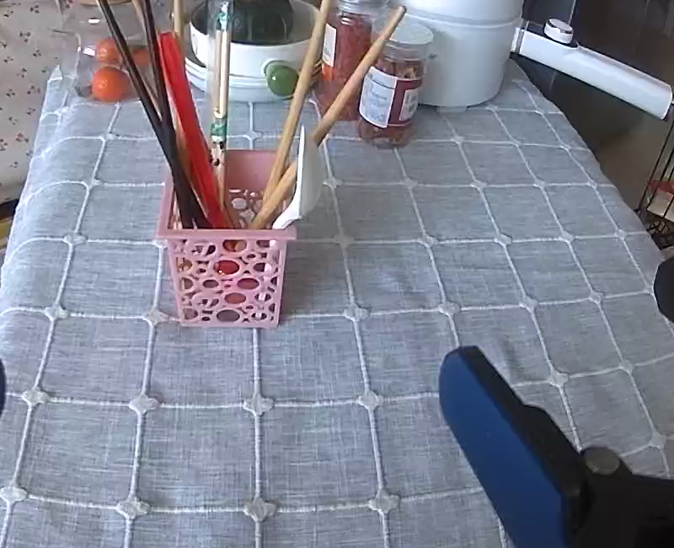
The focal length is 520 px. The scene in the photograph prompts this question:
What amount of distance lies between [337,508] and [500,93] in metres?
0.529

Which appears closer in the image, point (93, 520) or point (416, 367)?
point (93, 520)

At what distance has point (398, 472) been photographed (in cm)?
29.9

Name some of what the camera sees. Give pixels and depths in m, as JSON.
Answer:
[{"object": "grey checked tablecloth", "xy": [327, 433], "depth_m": 0.310}, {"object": "white spoon", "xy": [303, 190], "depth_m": 0.253}, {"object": "pink perforated utensil basket", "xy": [230, 263], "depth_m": 0.298}]

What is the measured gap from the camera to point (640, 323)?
1.302ft

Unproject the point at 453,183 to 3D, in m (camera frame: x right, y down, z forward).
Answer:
(0.114, -0.083, 0.486)

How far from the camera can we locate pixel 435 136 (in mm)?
530

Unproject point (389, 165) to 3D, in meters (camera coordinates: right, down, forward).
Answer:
(0.052, -0.102, 0.491)

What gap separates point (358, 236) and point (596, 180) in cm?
29.7

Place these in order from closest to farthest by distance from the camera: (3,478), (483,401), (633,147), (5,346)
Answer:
(483,401)
(3,478)
(5,346)
(633,147)

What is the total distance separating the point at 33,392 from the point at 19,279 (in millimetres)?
101

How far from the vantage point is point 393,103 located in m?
0.465

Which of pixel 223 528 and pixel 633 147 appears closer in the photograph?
pixel 223 528

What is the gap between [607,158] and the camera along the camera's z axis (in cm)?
110.0

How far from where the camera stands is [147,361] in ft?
1.060

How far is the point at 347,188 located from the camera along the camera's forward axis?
46.0cm

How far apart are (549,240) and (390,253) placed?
0.159 metres

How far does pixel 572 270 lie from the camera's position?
0.430 meters
